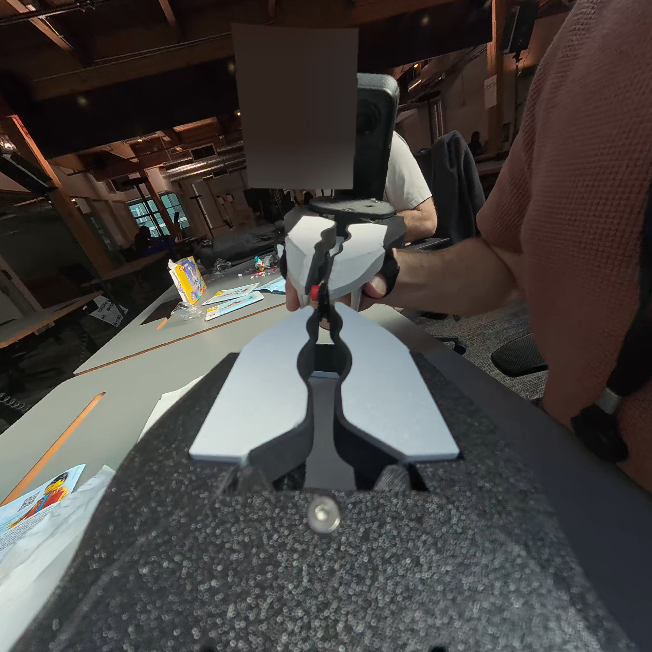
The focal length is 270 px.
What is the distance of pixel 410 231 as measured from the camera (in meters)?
0.911

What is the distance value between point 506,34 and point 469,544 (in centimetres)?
377.2

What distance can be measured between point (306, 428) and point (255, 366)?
2.9 cm

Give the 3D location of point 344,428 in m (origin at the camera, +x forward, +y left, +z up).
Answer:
(0.070, -0.005, -0.026)

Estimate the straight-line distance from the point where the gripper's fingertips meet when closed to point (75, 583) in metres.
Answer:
0.119

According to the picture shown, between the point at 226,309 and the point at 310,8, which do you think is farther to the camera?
the point at 310,8

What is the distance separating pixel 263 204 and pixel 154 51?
2.209 meters

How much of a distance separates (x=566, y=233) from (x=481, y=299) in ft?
0.588

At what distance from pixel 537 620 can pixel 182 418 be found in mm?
77

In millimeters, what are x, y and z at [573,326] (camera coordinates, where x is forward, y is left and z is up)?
(204, -185, 0)

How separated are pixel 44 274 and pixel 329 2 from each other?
625.5 centimetres

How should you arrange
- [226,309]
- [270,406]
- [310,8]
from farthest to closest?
[310,8] → [226,309] → [270,406]

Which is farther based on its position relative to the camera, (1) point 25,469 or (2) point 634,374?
(1) point 25,469

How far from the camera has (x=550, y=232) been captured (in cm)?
20.7

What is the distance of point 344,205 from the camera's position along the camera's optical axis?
22.6cm

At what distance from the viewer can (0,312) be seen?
4.089m

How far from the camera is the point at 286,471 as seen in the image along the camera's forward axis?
0.242 feet

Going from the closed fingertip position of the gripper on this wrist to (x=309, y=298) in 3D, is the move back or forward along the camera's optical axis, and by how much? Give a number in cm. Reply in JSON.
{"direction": "forward", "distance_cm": 3.4}

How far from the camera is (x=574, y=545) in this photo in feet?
0.546

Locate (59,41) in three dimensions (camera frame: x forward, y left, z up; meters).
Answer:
(3.059, 2.979, 3.177)

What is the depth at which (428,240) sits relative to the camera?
38.24 inches

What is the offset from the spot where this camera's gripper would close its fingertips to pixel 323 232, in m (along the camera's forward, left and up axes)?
(0.043, 0.001, 0.055)

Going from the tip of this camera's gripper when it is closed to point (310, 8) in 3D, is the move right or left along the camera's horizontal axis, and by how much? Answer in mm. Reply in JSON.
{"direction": "left", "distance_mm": 203}

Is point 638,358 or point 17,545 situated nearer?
point 638,358

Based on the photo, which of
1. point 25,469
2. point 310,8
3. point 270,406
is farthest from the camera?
point 310,8

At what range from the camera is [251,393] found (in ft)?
0.261

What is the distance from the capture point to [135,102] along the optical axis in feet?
12.474
